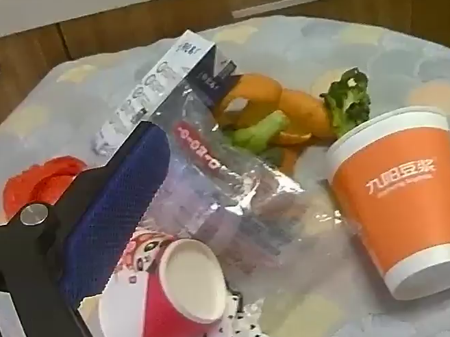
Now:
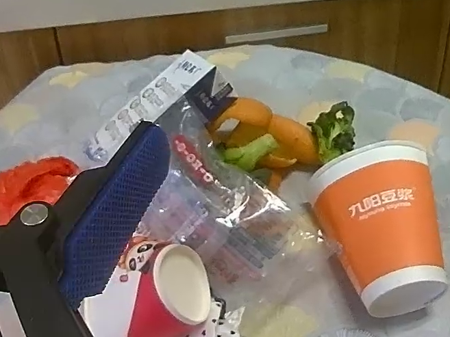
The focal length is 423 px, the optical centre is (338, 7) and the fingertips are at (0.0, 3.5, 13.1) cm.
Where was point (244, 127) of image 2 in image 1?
[254, 105]
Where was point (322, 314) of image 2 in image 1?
[345, 301]
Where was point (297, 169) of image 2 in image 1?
[312, 144]
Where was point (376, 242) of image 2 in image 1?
[397, 220]
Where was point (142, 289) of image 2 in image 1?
[150, 289]
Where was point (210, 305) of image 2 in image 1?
[226, 300]
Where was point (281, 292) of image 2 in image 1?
[301, 280]
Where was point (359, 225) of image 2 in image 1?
[378, 202]
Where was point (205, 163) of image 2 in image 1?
[211, 148]
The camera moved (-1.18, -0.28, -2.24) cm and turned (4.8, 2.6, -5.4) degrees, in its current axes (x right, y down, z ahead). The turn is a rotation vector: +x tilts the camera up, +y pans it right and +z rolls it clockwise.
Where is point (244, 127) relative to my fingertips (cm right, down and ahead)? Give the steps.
Match in image 1: (254, 105)
Lens distortion: small
With the camera's turn undone = (254, 105) rotated by (-4.8, -2.6, 5.4) degrees = (221, 135)
Shift in x = 221 − 244 = -23 px
Pixels from centre = 221 − 338 = -117 px
Depth = (focal length × move right − pixels from centre × move ahead) / shift = (423 × (-1.18) − (-117) × (-2.24)) / (-23) = (-499.14 − 262.08) / (-23) = -761.22 / (-23) = 33.1 cm
Right of the camera ≈ -7.7 cm
Down from the camera ≈ 9.8 cm
From the fingertips = (right, down, depth) − fingertips = (-7.7, 9.8, 33.1) − (0.0, 3.5, 13.1) = (-7.7, 6.3, 20.0) cm
Between the fingers? no
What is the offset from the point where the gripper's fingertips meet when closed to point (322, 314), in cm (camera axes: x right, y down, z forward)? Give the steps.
Match in image 1: (345, 301)
Lens distortion: too large to triangulate
Estimated depth ≈ 21.7 cm
Right of the camera ≈ -1.0 cm
Down from the camera ≈ 19.6 cm
From the fingertips = (right, down, depth) − fingertips = (-1.0, 19.6, 21.7) − (0.0, 3.5, 13.1) = (-1.0, 16.1, 8.6) cm
Between the fingers? no
